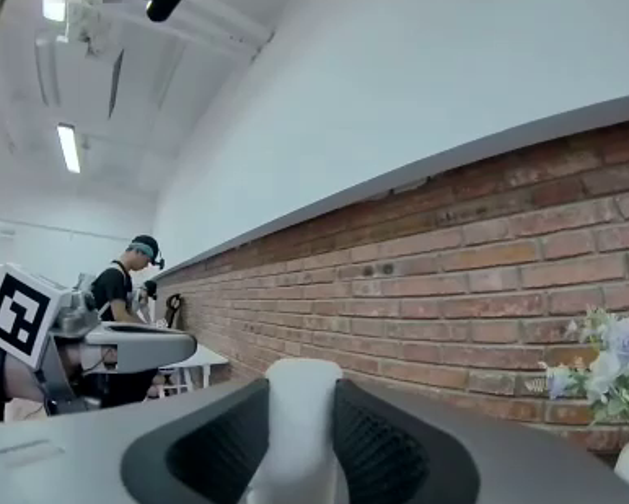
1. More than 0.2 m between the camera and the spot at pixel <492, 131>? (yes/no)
Yes
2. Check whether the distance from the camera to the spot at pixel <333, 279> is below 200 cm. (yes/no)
Yes
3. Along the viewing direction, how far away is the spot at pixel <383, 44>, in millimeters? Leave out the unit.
609
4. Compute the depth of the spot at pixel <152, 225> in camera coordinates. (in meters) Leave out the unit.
3.777
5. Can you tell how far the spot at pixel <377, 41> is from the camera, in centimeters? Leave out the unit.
63.0
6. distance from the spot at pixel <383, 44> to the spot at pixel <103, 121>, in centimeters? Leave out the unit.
320.2
